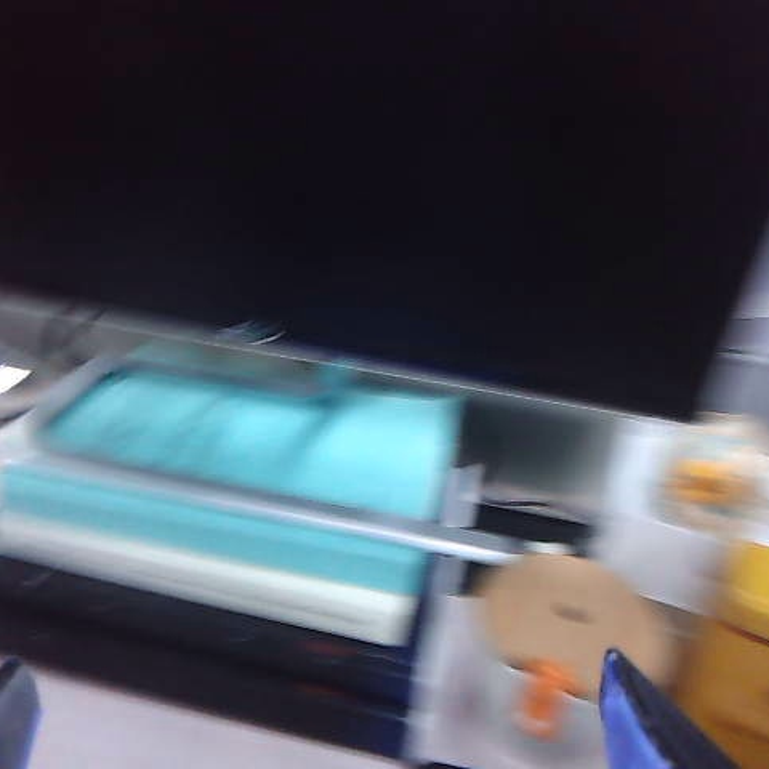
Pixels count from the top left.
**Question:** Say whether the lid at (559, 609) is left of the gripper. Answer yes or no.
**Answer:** no

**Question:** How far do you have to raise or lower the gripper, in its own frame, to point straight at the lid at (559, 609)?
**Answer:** 0.25 meters down

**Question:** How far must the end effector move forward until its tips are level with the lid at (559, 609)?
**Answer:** approximately 0.23 meters

